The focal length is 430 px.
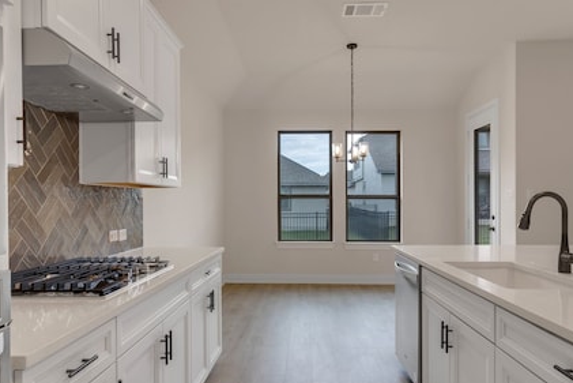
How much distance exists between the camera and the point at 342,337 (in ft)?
13.0

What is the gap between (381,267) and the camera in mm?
6553

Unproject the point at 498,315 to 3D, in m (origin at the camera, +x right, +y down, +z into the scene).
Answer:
(0.77, 0.45, 1.56)

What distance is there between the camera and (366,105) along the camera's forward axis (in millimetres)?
6522

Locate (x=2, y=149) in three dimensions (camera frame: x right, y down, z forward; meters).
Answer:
(-0.58, -0.08, 0.89)

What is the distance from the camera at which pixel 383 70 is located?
558 cm

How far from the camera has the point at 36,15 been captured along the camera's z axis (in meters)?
1.41

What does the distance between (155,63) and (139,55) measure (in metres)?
0.30

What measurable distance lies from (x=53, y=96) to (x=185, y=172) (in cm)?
282

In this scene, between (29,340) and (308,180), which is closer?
(29,340)

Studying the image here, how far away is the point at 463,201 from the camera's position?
6.25 meters

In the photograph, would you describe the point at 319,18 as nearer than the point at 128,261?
No

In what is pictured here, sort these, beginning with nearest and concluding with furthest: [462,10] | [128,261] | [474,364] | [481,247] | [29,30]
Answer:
[29,30]
[474,364]
[128,261]
[481,247]
[462,10]

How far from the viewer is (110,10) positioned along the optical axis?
190cm

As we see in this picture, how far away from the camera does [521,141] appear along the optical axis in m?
4.67

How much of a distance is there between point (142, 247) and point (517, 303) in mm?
2676

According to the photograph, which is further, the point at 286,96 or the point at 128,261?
the point at 286,96

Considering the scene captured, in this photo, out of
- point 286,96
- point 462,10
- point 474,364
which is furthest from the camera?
point 286,96

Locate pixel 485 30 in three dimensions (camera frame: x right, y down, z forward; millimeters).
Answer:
(2062, -1656, 4608)

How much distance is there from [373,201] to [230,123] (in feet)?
8.22

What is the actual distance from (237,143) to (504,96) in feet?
12.0

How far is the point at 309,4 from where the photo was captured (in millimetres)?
4160

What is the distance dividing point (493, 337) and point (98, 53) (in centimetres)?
187
